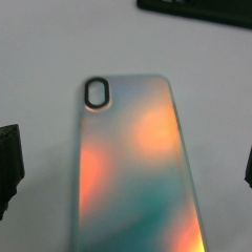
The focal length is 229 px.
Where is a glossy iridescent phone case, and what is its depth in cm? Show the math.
Position in the image: (134, 168)
Edges: (75, 163), (187, 163)
Span in pixels = 187 - 75 = 112 px
Actual span ≈ 7.9 cm
Distance = focal length · actual span / span in pixels = 229 · 7.9 / 112 = 16.2 cm
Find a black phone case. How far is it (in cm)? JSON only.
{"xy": [213, 10], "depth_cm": 24.5}
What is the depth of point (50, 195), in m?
0.15
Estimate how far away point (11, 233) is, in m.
0.14
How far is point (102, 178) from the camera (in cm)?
15.2
